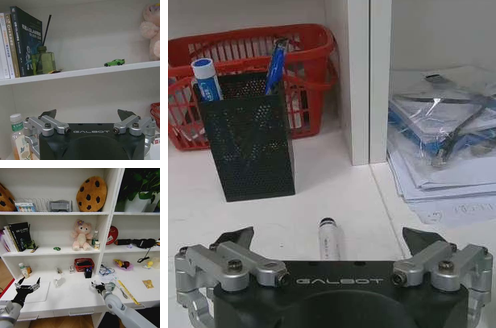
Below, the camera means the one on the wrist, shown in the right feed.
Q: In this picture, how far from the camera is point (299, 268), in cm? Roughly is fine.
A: 13 centimetres from the camera.
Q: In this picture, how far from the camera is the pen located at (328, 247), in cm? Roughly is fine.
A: 24 centimetres from the camera.
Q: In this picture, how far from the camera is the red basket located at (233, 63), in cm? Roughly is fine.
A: 33 centimetres from the camera.
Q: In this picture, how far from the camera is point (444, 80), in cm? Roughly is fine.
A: 46 centimetres from the camera.
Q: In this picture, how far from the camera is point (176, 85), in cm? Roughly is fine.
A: 33 centimetres from the camera.
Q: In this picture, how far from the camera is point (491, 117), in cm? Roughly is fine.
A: 37 centimetres from the camera.
